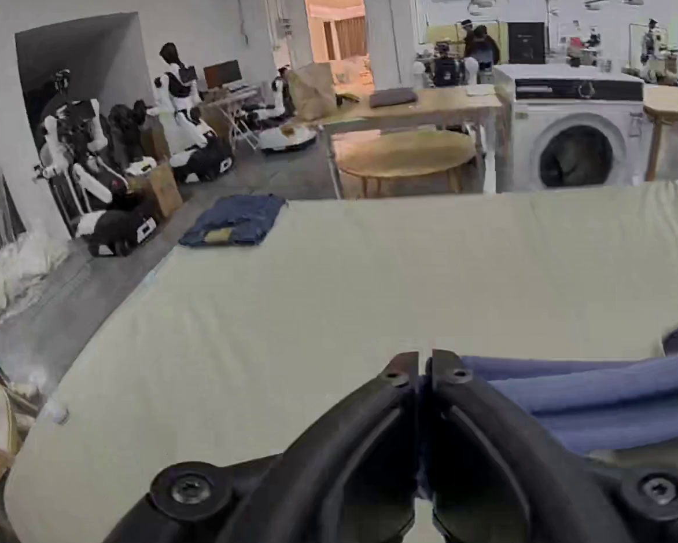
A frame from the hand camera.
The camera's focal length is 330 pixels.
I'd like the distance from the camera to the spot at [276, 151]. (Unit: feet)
12.4
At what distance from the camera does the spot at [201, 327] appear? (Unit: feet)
2.0
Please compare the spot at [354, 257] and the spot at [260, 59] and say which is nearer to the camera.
spot at [354, 257]
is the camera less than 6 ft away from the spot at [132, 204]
no
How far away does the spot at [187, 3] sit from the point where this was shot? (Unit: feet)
12.2
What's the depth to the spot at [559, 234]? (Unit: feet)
2.0
